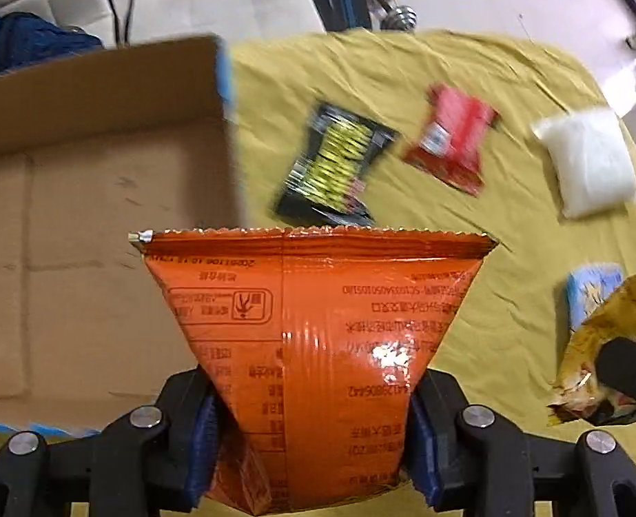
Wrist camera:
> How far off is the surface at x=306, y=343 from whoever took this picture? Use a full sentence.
In camera coordinates, the surface at x=306, y=343 has a depth of 0.084 metres.
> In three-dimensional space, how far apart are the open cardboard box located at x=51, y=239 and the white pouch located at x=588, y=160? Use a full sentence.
The segment joining the open cardboard box located at x=51, y=239 and the white pouch located at x=588, y=160 has a length of 0.528 metres.
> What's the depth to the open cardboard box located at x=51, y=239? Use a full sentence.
The camera is separated from the open cardboard box located at x=51, y=239 by 0.321 metres.
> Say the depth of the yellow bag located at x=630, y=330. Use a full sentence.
Seen from the camera, the yellow bag located at x=630, y=330 lies at a depth of 0.125 metres.
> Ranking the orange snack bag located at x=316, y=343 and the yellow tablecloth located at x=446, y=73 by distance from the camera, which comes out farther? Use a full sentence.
Between the orange snack bag located at x=316, y=343 and the yellow tablecloth located at x=446, y=73, the greater distance from the camera belongs to the yellow tablecloth.
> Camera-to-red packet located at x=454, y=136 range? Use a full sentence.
Relative to the camera, the red packet located at x=454, y=136 sits at a depth of 0.381 metres.
